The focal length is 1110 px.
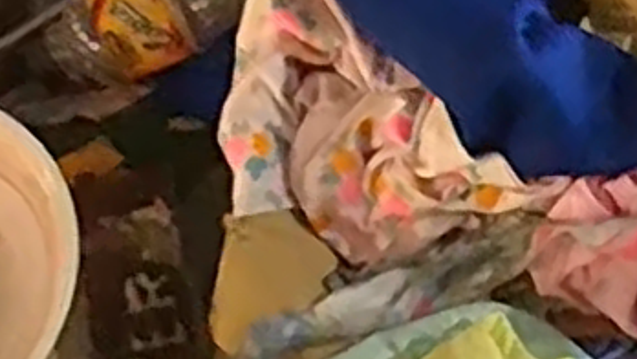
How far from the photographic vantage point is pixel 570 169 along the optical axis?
0.485 metres

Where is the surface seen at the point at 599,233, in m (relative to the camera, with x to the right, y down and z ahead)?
(0.125, 0.024, 0.481)

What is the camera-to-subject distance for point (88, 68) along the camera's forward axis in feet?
2.129

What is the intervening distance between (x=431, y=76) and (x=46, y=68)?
0.253 m

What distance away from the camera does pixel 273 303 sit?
0.545 meters

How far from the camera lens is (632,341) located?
0.524 metres

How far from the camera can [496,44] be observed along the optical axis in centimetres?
48.2

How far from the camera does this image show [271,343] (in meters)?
0.527

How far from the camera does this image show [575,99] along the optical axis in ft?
1.578

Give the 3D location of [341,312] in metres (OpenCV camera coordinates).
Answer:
(0.011, 0.063, 0.530)

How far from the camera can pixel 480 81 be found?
19.17 inches

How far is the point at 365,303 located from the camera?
53.1 cm

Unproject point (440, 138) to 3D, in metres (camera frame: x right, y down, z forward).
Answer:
(0.056, -0.019, 0.504)
